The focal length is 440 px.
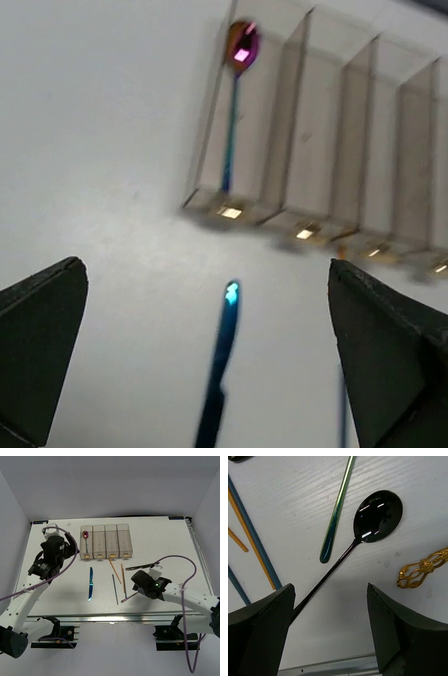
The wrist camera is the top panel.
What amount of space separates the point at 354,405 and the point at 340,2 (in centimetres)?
54.2

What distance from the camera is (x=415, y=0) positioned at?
1.916ft

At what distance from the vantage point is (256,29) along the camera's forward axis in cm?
45.9

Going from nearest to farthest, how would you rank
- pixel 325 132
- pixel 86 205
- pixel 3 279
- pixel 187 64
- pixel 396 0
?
pixel 3 279, pixel 86 205, pixel 187 64, pixel 325 132, pixel 396 0

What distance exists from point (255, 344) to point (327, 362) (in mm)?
78

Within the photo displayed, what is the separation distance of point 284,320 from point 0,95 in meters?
0.342

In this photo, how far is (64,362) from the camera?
5.18 inches

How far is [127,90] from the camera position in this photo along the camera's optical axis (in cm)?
43.2

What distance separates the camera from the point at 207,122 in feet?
1.472

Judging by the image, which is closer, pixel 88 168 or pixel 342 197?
pixel 88 168

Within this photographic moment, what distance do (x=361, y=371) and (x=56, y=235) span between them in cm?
32.8

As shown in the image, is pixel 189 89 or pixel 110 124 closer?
pixel 110 124

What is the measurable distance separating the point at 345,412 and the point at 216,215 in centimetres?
23.1

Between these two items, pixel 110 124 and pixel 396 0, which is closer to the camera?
pixel 110 124

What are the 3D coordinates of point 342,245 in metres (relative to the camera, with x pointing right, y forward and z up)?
(0.124, 0.457, -0.023)

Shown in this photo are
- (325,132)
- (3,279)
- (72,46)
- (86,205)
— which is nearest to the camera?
(3,279)

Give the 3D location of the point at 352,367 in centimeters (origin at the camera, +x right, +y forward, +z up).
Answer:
(3.6, 12.1, -4.0)

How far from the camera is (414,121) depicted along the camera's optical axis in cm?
52.9

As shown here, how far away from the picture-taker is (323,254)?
0.456 meters

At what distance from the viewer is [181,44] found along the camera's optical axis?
46.0 centimetres

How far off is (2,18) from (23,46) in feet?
0.110

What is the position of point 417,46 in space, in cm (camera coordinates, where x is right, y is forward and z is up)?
(25.1, 56.0, 23.1)

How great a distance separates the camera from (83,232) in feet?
1.285
